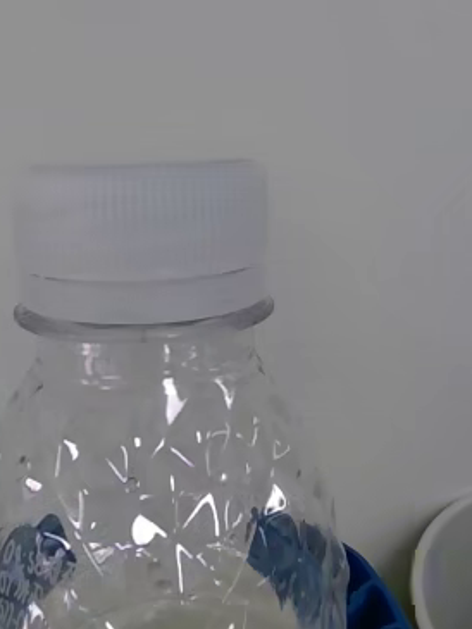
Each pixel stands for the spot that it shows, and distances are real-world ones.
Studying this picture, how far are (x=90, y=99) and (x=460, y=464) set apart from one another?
0.974 feet

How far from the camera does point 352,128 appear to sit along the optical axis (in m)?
0.291

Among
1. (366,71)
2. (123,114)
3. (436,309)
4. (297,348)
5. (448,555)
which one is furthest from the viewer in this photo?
(448,555)

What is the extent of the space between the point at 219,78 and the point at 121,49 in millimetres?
40

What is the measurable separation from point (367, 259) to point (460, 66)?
91 millimetres

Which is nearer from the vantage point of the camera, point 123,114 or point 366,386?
point 123,114

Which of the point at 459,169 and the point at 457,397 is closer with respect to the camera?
the point at 459,169

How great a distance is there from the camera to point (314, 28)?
0.268m

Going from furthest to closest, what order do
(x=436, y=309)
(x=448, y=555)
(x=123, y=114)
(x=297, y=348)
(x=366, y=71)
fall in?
(x=448, y=555), (x=436, y=309), (x=297, y=348), (x=366, y=71), (x=123, y=114)

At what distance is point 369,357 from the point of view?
342 millimetres

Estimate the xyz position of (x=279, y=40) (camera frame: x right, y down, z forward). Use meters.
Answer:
(0.016, -0.104, 0.263)

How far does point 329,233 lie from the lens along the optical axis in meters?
0.304

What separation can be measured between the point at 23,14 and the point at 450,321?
25.0cm

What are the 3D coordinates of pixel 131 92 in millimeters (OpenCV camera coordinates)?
(-38, -80, 243)

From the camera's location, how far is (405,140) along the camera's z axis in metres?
0.306

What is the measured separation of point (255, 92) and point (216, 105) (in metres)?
0.017

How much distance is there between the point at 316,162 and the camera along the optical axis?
0.288 metres

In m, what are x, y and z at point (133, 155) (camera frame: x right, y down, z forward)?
(-0.038, -0.059, 0.252)

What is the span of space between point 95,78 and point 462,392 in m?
0.259

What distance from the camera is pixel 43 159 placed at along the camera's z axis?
9.31 inches

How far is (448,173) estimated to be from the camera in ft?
1.062

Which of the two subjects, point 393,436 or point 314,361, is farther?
point 393,436

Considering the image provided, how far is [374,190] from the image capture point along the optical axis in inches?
12.11
